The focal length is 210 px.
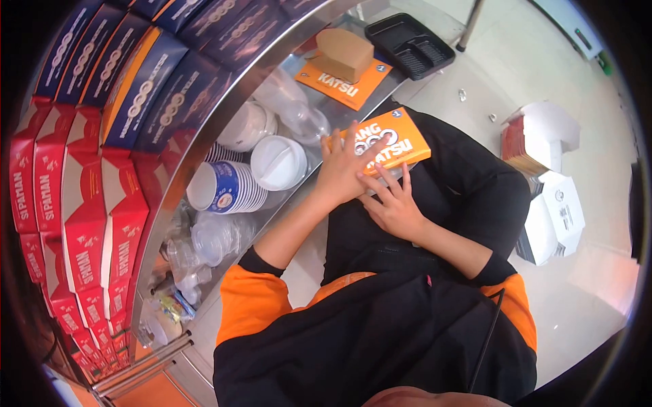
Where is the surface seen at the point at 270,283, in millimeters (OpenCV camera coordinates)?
(-90, 119, 319)

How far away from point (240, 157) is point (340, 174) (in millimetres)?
353

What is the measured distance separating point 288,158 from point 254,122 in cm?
11.9

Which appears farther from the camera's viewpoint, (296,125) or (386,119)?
(296,125)

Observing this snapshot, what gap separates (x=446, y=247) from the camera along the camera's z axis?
1.052ft

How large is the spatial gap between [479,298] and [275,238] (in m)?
0.34

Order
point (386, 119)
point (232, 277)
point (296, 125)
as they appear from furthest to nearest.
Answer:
point (296, 125) > point (386, 119) > point (232, 277)

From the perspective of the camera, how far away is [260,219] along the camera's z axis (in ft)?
2.20

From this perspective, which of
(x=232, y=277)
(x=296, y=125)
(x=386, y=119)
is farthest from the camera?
(x=296, y=125)

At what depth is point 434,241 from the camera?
1.083 feet

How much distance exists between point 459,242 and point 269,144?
459 mm

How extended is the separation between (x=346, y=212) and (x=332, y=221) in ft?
0.15

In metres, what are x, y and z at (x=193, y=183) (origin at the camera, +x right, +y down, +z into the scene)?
(-0.299, -0.061, 0.401)

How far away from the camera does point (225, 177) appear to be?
1.337ft

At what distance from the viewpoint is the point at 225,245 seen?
21.02 inches

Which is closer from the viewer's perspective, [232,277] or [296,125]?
[232,277]

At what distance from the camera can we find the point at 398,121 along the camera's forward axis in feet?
1.16

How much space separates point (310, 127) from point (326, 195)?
9.13 inches

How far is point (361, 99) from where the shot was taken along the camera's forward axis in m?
0.47

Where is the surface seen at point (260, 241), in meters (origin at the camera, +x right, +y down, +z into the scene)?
(-0.116, 0.054, 0.357)

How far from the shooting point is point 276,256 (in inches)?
13.62

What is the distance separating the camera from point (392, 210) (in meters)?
0.34
